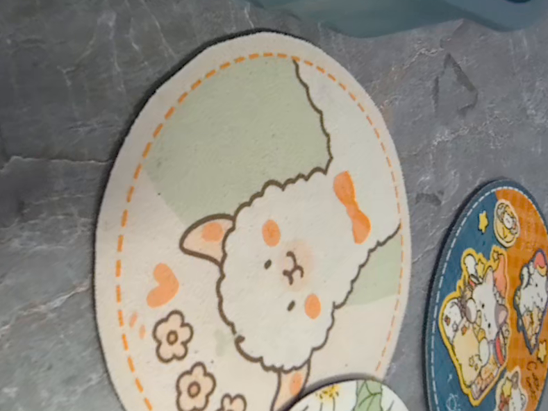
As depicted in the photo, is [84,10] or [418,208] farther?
[418,208]

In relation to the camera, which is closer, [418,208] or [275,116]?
[275,116]

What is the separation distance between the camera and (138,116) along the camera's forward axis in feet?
0.506

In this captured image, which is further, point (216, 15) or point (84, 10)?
point (216, 15)

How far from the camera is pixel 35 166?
0.427ft

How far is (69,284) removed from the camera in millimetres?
138

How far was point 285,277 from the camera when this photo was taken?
206mm

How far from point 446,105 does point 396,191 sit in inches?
2.64

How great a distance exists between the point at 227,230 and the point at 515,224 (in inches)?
9.41

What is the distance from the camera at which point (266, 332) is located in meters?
0.199

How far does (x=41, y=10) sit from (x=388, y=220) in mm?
188

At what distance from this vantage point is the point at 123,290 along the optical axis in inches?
5.90

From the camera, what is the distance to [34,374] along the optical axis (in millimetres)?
130

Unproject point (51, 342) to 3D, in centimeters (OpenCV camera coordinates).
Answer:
(-6.9, 4.0, 13.3)

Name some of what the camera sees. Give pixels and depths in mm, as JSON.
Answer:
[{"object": "alpaca coaster", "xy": [251, 258], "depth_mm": 192}]

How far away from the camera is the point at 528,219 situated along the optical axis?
1.205 ft

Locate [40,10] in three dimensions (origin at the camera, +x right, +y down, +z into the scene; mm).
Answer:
(-70, -56, 131)

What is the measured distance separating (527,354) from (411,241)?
0.529ft
